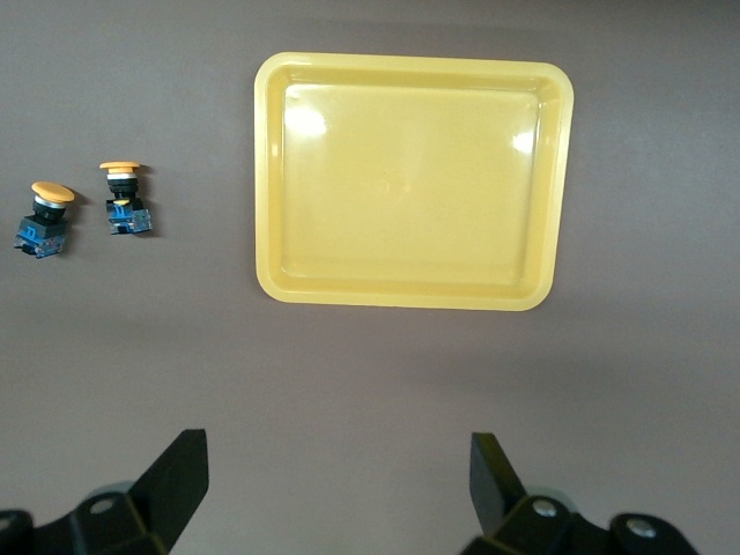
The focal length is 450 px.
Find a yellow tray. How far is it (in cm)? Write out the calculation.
Position in the image: (409, 172)
Edge pixels: (255, 175), (562, 187)
Size in the image = √((562 - 255)² + (187 - 175)²) = 307 px
True size ≈ 33.3 cm
Depth = focal length × true size / size in the image = 450 × 33.3 / 307 = 48.8 cm
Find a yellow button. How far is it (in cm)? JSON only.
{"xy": [50, 191], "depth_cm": 48.5}
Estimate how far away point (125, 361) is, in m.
0.555
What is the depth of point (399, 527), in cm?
59.5
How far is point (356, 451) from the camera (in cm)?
57.4
